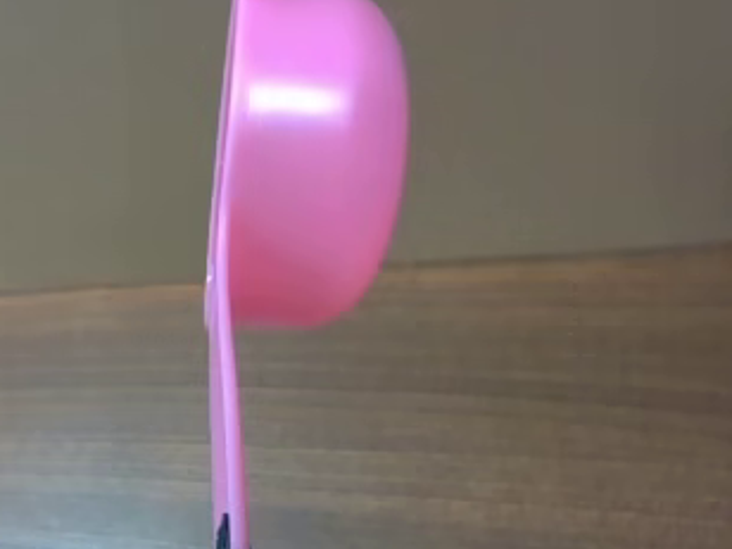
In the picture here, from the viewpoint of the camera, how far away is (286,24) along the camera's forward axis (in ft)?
0.437

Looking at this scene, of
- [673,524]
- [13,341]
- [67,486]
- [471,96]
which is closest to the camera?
[673,524]

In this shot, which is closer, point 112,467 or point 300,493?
point 300,493

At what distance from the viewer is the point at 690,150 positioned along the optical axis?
0.429 meters

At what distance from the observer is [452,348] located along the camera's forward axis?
477 mm

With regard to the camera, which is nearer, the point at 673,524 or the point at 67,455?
the point at 673,524

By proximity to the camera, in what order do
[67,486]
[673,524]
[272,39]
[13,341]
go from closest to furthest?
[272,39], [673,524], [67,486], [13,341]

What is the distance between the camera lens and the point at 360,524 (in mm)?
417

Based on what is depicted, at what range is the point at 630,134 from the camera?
16.76 inches

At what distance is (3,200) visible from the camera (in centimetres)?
53.8

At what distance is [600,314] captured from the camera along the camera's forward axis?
46.6cm

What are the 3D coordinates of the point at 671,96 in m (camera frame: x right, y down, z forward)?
(0.146, -0.086, 0.405)

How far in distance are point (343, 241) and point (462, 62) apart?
0.291m

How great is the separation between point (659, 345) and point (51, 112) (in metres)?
0.382

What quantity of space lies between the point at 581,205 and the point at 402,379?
0.144 meters

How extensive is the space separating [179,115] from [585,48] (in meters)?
0.223

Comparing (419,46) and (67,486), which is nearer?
(419,46)

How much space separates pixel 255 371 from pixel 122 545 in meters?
0.139

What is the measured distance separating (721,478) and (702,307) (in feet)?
0.339

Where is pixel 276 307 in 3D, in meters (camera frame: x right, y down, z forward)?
(-0.017, 0.006, 0.143)

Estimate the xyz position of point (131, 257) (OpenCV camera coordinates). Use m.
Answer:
(-0.178, -0.013, 0.569)

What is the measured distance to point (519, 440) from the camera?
42.7 centimetres

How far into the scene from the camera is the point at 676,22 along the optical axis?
0.375 metres
